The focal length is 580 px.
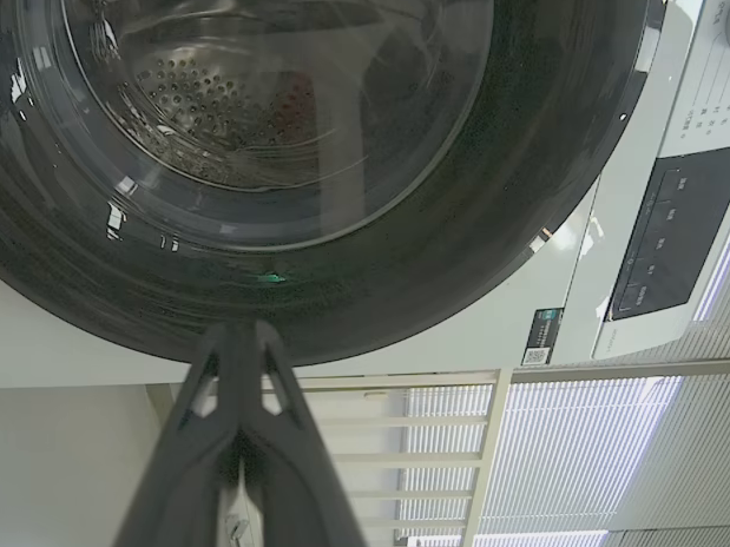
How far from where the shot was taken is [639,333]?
0.514 m

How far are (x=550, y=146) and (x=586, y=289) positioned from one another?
0.486 ft

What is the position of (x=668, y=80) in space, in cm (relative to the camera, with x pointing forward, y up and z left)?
(40.9, 12.7, -19.6)

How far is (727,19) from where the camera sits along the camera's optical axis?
0.399 metres

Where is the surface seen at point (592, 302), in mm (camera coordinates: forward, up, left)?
(498, -24, -181)

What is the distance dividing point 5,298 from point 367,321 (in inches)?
11.83

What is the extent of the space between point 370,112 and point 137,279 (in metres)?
0.230

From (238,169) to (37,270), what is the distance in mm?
174

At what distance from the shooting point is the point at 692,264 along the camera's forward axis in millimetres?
496

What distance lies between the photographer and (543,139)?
39.4 centimetres

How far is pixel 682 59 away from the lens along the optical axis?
0.405m

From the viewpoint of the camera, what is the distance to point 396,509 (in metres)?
2.158

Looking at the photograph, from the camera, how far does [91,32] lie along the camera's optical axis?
367mm

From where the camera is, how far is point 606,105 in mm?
371

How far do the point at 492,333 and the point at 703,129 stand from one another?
0.680 feet

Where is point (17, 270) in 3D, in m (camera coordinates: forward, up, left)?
(0.373, 0.002, 0.249)

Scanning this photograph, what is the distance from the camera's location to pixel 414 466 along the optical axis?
1994 mm
